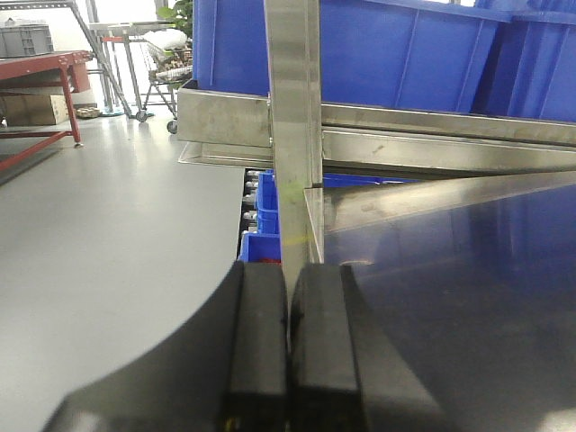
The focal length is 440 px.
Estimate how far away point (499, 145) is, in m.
0.590
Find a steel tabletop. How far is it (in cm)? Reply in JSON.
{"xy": [450, 298], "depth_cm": 33.4}
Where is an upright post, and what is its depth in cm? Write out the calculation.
Location: (292, 108)
Endpoints: (273, 150), (322, 149)
Apparent span = √((322 − 273)² + (150 − 149)²) = 49 px
Real span ≈ 6.2 cm
Depth = focal length × real span ÷ apparent span = 440 × 6.2 ÷ 49 = 55.7 cm
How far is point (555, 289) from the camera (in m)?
0.343
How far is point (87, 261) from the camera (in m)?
1.793
